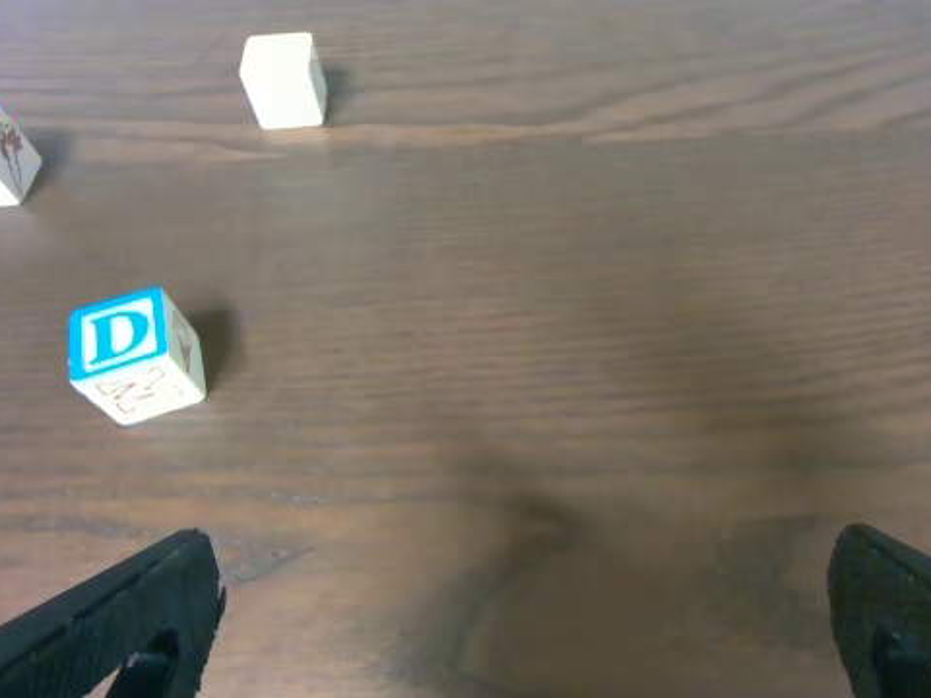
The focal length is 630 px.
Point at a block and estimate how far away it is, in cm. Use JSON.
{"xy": [134, 346], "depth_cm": 19.6}
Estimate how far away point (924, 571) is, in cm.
7.6
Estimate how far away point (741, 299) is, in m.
0.239
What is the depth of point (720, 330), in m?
0.232
